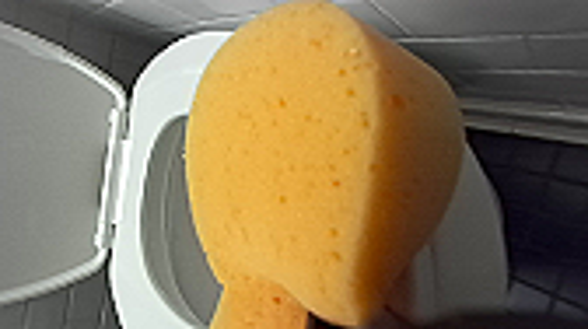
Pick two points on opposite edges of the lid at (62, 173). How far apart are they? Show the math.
Real size ≈ 32.7 cm
Opposite edges: (62, 285), (63, 50)
Size in the image = √((63 - 62)² + (285 - 50)²) = 235 px
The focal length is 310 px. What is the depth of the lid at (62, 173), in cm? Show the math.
Distance from the camera = focal length · real size / size in the image = 310 · 32.7 / 235 = 43.1 cm
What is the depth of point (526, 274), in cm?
45.4
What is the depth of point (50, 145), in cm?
42.6
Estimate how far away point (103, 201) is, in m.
0.45
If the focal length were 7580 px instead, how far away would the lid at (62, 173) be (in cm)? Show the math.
Distance from the camera = focal length · real size / size in the image = 7580 · 32.7 / 235 = 1054.7 cm
